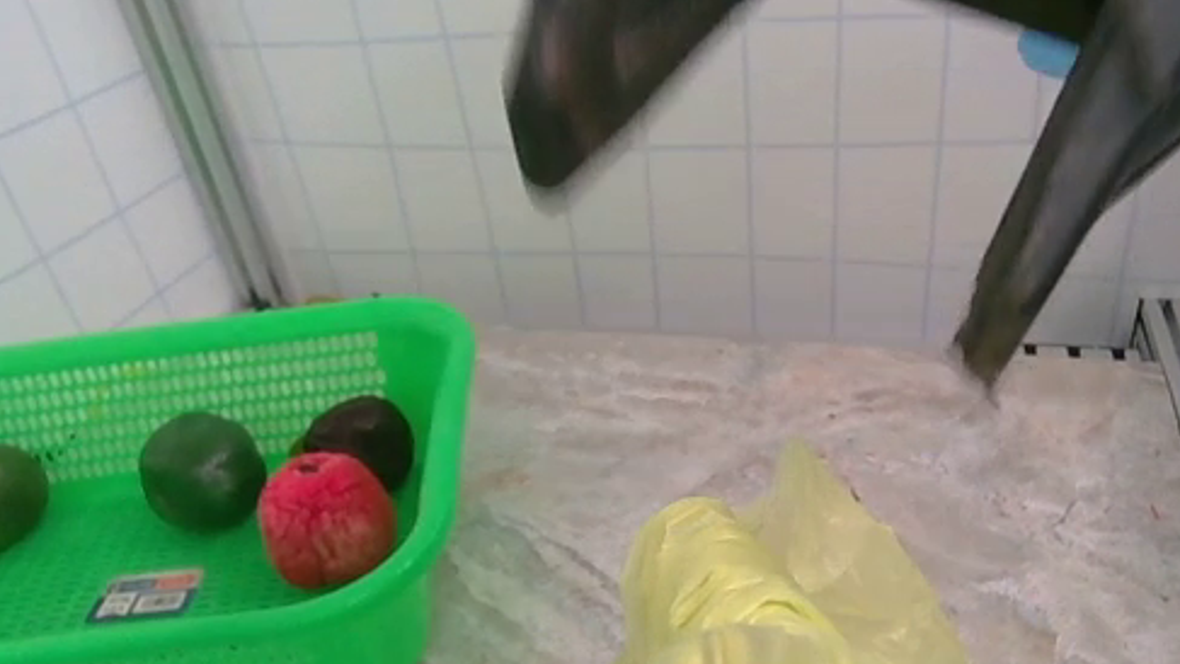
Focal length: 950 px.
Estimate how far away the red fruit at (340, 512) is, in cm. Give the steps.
Actual size: about 6.5 cm
Opposite edges: (262, 538), (389, 496)
Size in pixels = sqrt((389 - 262)^2 + (538 - 496)^2) = 134 px
Distance from the camera = focal length * actual size / size in pixels = 950 * 6.5 / 134 = 46.1 cm
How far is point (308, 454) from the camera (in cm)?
51.2
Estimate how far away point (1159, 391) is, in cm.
59.6
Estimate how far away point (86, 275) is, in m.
0.689
